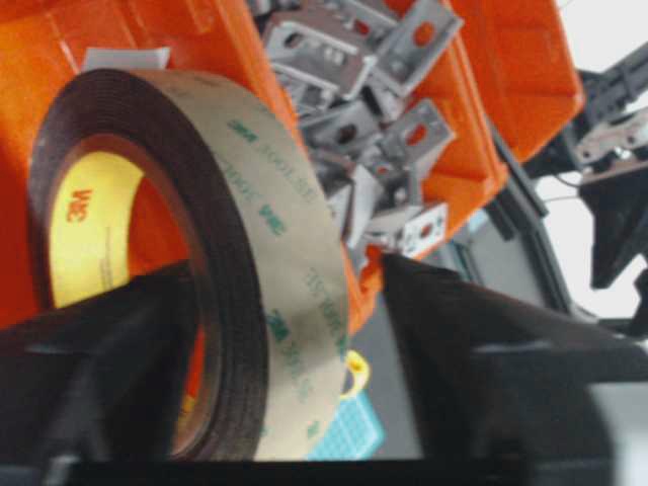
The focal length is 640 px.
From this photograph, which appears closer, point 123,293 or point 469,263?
point 123,293

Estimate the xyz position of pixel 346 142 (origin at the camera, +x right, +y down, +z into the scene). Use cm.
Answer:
(1.5, -4.0, 27.0)

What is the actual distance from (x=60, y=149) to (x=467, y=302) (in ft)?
0.399

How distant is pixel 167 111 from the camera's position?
14.2cm

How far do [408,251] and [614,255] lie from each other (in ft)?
0.539

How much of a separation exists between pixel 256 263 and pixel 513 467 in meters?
0.062

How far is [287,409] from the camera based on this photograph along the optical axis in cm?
13.8

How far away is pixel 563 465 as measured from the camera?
85mm

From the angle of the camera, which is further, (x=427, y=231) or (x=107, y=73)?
(x=427, y=231)

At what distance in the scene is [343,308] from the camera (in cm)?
15.0

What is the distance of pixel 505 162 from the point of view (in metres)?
0.326

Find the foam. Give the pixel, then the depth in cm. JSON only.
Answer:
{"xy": [203, 263], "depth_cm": 13.9}

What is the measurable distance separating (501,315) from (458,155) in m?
0.179

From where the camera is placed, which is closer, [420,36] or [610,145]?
[420,36]

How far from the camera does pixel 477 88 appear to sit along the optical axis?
1.223 ft

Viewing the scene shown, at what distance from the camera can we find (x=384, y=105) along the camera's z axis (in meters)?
0.254

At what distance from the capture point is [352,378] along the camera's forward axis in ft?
1.168

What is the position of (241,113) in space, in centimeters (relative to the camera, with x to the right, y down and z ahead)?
(-1.6, -2.9, 14.8)
